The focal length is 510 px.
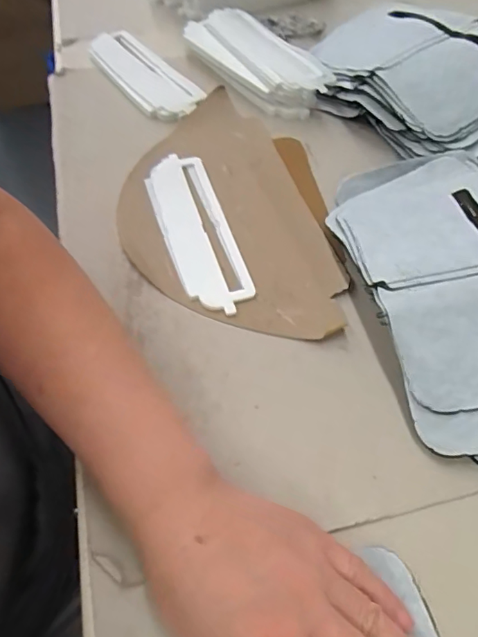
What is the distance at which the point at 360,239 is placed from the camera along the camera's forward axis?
1.245ft

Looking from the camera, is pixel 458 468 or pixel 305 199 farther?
pixel 305 199

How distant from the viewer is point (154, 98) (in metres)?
0.541

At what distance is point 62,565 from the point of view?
1.401ft

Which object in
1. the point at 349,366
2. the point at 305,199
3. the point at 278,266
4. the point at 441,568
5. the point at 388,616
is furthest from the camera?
the point at 305,199

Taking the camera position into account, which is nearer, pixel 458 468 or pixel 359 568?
pixel 359 568

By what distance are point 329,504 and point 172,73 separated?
47.5 centimetres

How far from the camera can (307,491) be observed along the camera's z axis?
0.308 m

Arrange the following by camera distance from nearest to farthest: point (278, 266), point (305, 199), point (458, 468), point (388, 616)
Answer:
1. point (388, 616)
2. point (458, 468)
3. point (278, 266)
4. point (305, 199)

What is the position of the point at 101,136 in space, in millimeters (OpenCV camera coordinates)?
(-141, -188, 523)

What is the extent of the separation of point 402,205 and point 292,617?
0.993 ft

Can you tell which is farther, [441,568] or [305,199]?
[305,199]

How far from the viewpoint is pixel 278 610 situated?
234mm

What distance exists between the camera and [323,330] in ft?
1.203

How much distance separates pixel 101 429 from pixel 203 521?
7.1 cm

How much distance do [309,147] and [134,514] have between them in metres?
0.380

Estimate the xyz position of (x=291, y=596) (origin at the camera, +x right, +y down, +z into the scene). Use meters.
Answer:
(0.025, 0.130, 0.238)

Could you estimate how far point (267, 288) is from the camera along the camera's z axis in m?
0.400

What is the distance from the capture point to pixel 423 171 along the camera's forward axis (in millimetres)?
429

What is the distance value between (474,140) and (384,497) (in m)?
0.329

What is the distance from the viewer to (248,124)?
20.30 inches

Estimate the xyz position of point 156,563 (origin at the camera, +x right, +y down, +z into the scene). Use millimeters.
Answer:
(-41, 122, 255)

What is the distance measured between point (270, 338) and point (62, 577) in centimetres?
27.2
